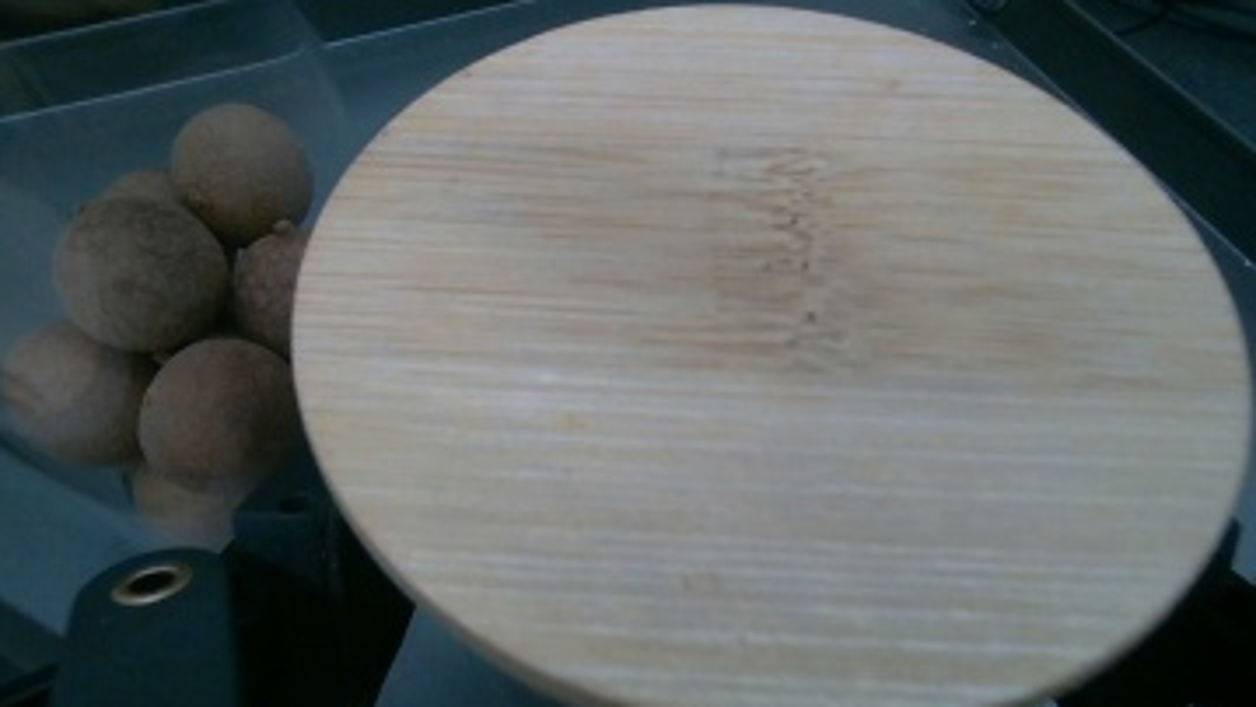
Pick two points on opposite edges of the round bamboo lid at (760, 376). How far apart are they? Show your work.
Real span ≈ 7.8 cm
Edge pixels: (295, 376), (1250, 376)
Span in pixels = 1250 - 295 = 955 px
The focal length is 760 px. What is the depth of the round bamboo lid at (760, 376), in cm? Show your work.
Distance from the camera = focal length × real span / span in pixels = 760 × 7.8 / 955 = 6.2 cm
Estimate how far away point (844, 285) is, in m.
0.067
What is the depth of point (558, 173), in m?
0.073
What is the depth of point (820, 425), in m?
0.059
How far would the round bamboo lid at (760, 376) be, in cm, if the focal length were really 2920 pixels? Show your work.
Distance from the camera = focal length × real span / span in pixels = 2920 × 7.8 / 955 = 23.8 cm
